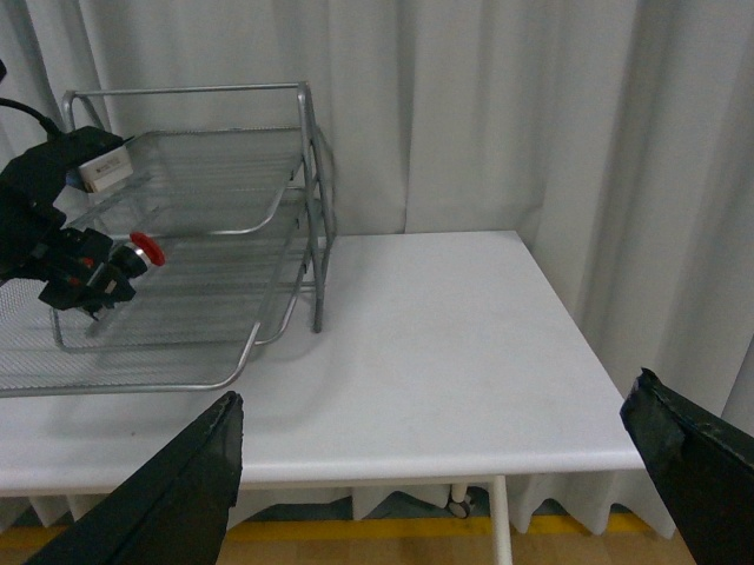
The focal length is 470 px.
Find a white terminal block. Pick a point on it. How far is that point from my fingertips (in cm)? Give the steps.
Where the fingertips would meet: pixel (414, 393), depth ≈ 10.0 cm
White terminal block: pixel (111, 167), depth ≈ 34.1 cm
Ahead = object depth − fingertip depth = 34.1 − 10.0 = 24.1 cm
Right of the fingertips ≈ -20.3 cm
Down from the fingertips ≈ -11.1 cm
Distance = √(ahead² + right² + down²) = √(24.1² + (-20.3)² + (-11.1)²) = 33.4 cm
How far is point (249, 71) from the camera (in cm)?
64.6
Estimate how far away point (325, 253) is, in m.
0.73
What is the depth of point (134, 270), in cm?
38.0
